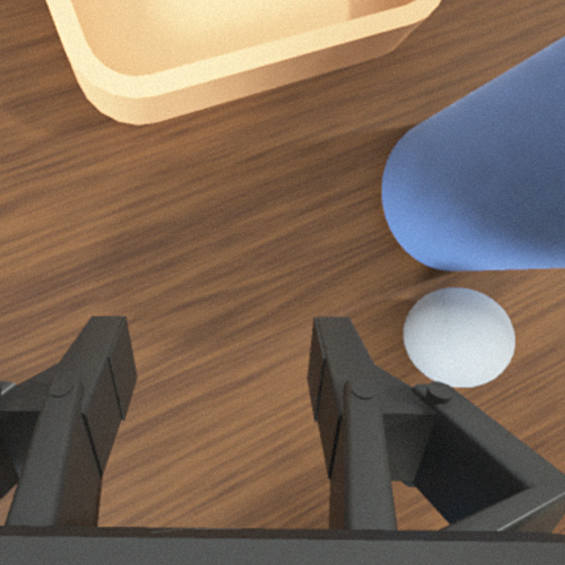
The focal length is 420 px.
jaw tip to the can distance: 0.10 m.
measured fingertip distance to the ball: 0.10 m.
required vertical TCP shift to pixel (290, 490), wrist frame: 0.11 m down.
lateral gap from the fingertips to pixel (290, 490): 0.03 m right.
